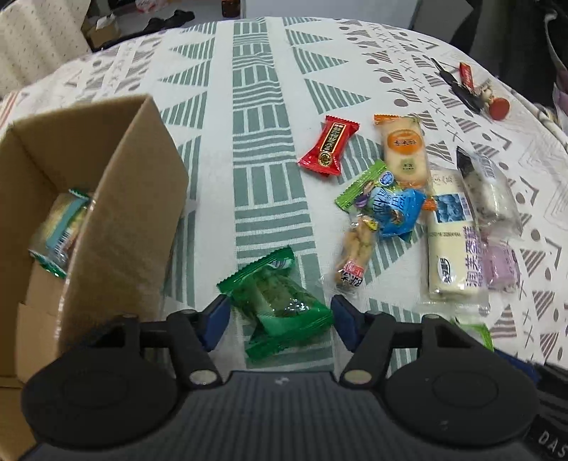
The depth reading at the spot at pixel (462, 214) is 17.4 cm.
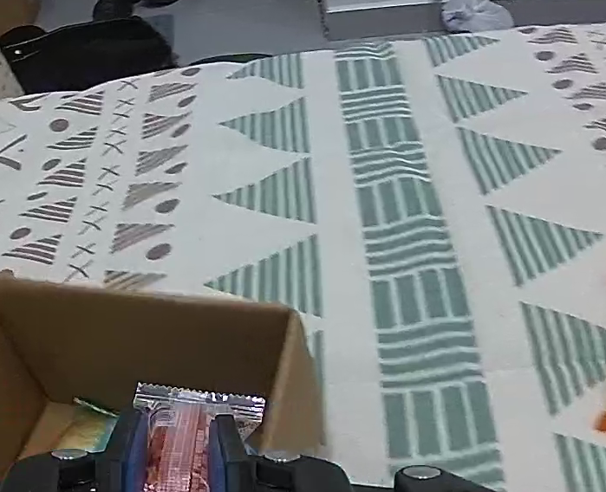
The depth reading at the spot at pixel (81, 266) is 44.3 cm.
